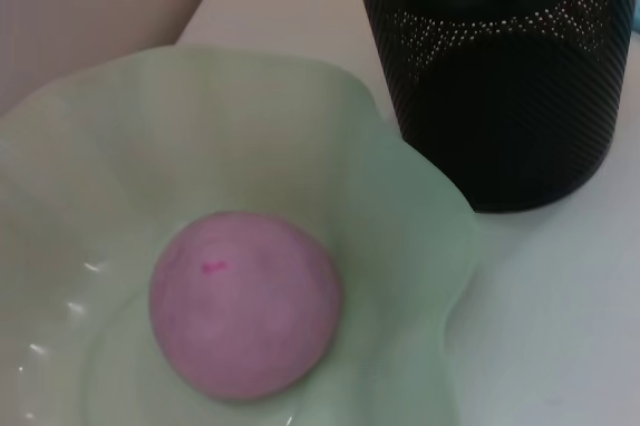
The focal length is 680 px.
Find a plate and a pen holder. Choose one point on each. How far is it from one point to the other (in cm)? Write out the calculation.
Plate: at (390, 222), depth ≈ 21.9 cm
Pen holder: at (502, 110), depth ≈ 20.7 cm
Offset in the image plane ≈ 4.7 cm
Depth offset = 21.9 − 20.7 = 1.2 cm
Distance = √(offset in the image plane² + depth offset²) = √(4.7² + 1.2²) = 4.9 cm
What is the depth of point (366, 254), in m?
0.233
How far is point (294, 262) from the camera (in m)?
0.221
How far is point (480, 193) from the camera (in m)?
0.245
